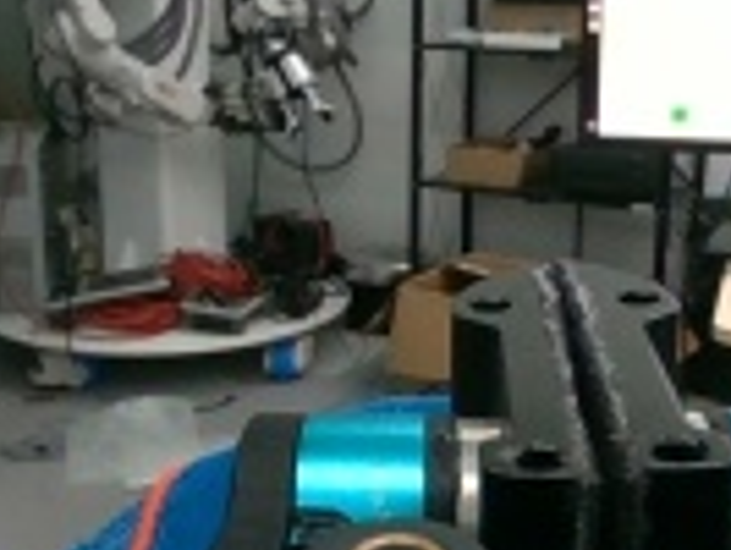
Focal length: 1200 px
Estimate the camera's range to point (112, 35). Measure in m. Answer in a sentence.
Point (112, 35) sits about 2.96 m away.
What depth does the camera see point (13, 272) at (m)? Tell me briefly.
Roughly 3.20 m from the viewpoint.
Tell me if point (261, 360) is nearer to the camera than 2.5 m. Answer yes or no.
No
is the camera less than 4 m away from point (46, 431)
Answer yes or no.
Yes
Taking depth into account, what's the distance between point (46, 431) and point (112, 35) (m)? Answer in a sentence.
I get 0.97 m.
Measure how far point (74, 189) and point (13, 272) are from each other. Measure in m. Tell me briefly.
Estimated: 0.28 m.
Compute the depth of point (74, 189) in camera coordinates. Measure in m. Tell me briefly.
About 3.31 m from the camera.
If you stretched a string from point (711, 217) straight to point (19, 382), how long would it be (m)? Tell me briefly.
1.81 m
